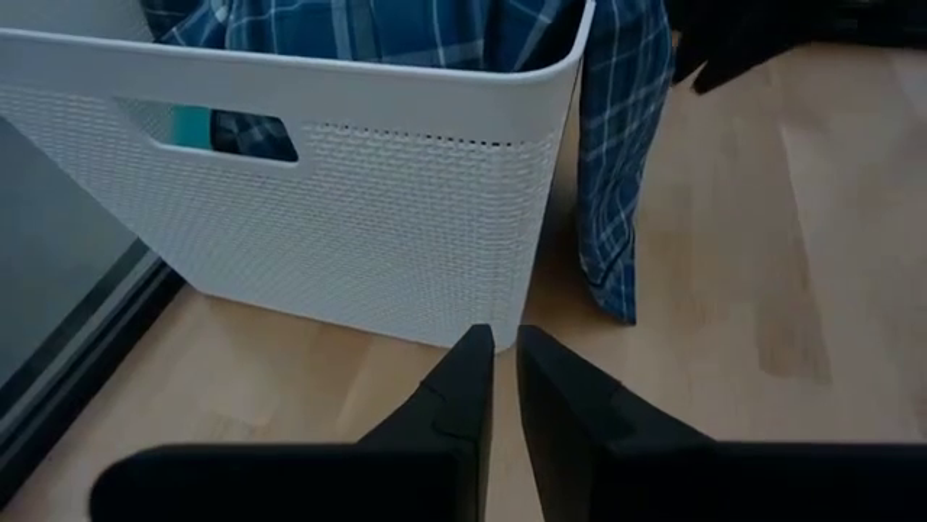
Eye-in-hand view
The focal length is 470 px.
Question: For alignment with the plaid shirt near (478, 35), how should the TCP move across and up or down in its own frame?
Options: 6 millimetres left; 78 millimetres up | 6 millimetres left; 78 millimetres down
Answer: 6 millimetres left; 78 millimetres up

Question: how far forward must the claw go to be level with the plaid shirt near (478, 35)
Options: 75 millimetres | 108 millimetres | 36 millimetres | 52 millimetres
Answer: 108 millimetres

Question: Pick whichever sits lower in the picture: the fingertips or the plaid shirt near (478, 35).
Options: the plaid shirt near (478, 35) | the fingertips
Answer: the fingertips

